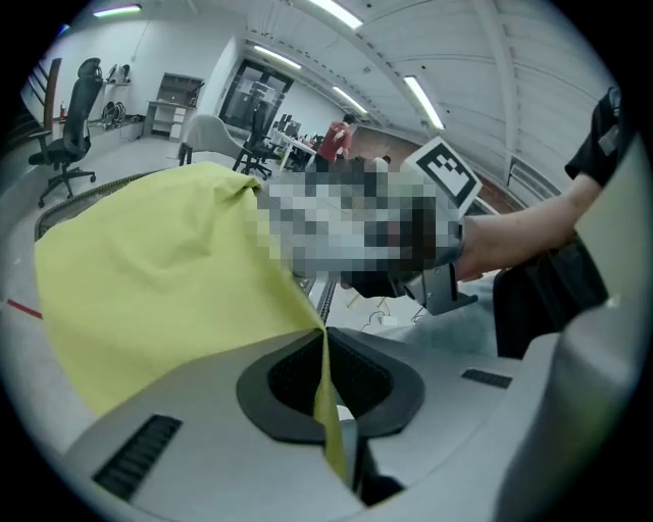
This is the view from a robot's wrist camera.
Q1. camera to the spot at pixel (245, 132) distance pls
Measure in feet.
A1. 13.2

Q2. From where this photo was taken, how far away is the spot at pixel (366, 134)? Measure in feet.
A2. 14.8

Q3. Find the depth of the spot at pixel (261, 147). Measure in feet.
A3. 6.5

Q4. What's the depth to the spot at pixel (437, 153)? Measure in feet.
A4. 0.3

